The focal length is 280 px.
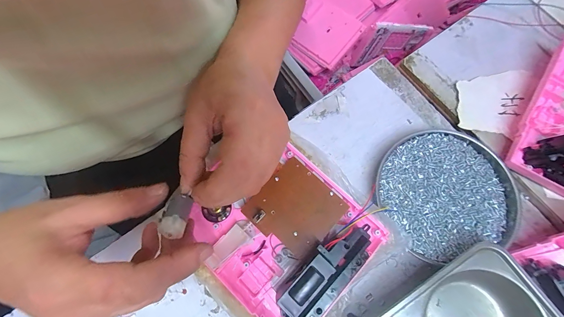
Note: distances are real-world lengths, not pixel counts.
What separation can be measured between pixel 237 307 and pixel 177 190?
119 mm

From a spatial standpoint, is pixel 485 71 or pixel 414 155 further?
pixel 485 71

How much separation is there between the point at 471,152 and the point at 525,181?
2.48 inches

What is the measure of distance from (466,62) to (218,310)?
1.300 ft

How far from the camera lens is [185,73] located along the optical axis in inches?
9.26

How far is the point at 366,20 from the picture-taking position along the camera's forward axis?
72.6 centimetres

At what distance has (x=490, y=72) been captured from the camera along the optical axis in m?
0.328

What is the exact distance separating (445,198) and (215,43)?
26.9 cm

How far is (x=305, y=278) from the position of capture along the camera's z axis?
0.213 meters

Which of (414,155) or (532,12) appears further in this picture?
(532,12)

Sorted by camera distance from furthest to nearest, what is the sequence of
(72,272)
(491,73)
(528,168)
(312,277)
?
(491,73) > (528,168) > (312,277) > (72,272)

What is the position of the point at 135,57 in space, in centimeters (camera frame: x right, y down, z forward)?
(-10.9, -7.6, 20.5)

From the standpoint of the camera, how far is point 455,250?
260mm

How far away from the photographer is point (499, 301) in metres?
0.251

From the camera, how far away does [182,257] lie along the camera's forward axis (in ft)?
0.513

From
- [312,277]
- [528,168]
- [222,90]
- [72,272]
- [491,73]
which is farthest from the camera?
[491,73]

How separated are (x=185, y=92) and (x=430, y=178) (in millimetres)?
259

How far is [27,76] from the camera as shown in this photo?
0.557 feet

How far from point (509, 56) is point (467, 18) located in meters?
0.070

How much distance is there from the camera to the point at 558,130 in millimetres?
284

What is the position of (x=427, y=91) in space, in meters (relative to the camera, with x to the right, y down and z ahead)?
(0.173, -0.079, 0.326)

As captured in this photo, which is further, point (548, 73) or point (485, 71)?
point (485, 71)

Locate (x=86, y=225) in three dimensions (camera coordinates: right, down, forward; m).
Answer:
(-0.120, 0.041, 0.169)
